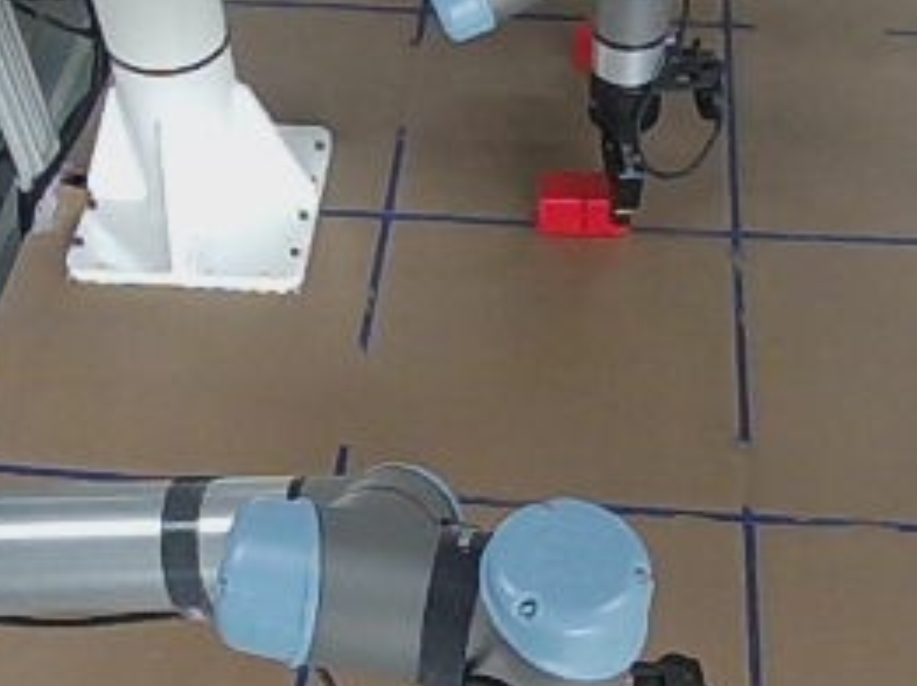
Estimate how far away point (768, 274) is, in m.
1.434
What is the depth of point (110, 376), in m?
1.344
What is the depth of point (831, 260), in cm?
144.5
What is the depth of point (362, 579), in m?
0.571
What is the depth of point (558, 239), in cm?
145.6
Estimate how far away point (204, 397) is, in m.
1.325
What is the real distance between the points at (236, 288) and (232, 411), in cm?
17.2
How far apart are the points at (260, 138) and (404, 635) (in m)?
0.961
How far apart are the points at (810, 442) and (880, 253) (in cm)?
29.9
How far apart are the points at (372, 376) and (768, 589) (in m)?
0.463
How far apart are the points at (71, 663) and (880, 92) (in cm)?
118.6
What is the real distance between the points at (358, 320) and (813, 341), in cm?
48.6
